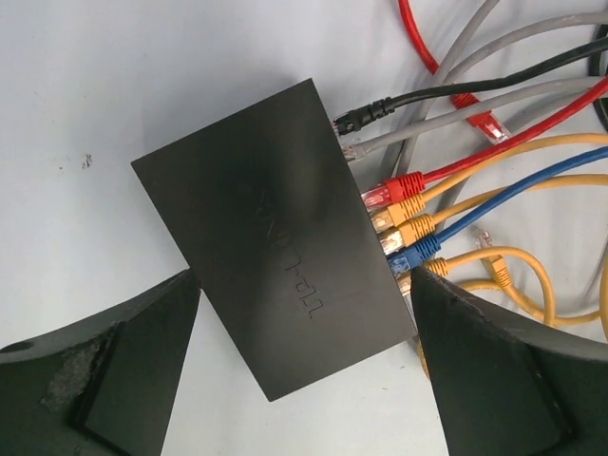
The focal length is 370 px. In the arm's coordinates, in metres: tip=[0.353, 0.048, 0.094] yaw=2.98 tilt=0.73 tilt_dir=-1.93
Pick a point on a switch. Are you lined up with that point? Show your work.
Switch: pixel (276, 238)
Going straight down, the gripper lands at: (288, 250)
Offset right in the picture: about -0.006 m
Offset up in the picture: about 0.006 m
Picture right, in the arm's axes = (cos(yaw), sin(yaw)) = (cos(2.98), sin(2.98)) = (-0.987, 0.161)
Picture up, in the arm's axes = (-sin(yaw), cos(yaw)) = (-0.161, -0.987)
Move = offset right * picture right + offset up * picture up = -0.006 * (-0.987, 0.161) + 0.006 * (-0.161, -0.987) = (0.005, -0.007) m
Goal = tip + move = (0.353, 0.048) + (0.005, -0.007) = (0.358, 0.041) m
Distance to move = sqrt(0.005^2 + (-0.007)^2) = 0.009 m
Lined up (within 0.02 m)? 0.009 < 0.02, so yes
